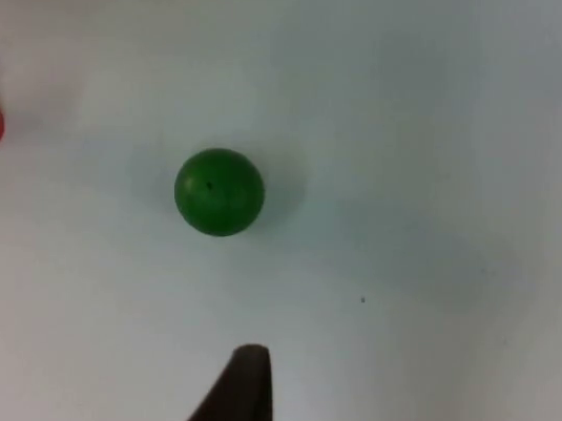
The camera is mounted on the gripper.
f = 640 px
What is the distance between the camera and the green ball located at (219,192), in inches? Round it.
Answer:
12 inches, roughly.
What is the distance between the camera and the point at (362,241), in inches? Round it.
Answer:
Close to 13 inches.
The point at (395,64) from the green ball located at (219,192), distance, in inches? Round it.
Answer:
Somewhere around 5 inches.
What's the distance to the point at (395,64) from the camera position, in inches? Round it.
Answer:
Around 14 inches.
How far away from the viewer does the point at (136,335) sit, in inches? Round it.
Answer:
Its depth is about 13 inches.
How far away does the point at (6,30) sit from the point where this was shot, in inches? Round it.
Answer:
Roughly 15 inches from the viewpoint.
I want to know how far the point at (109,116) is from the camera. [inches] Round it.
Answer:
Depth: 14 inches.
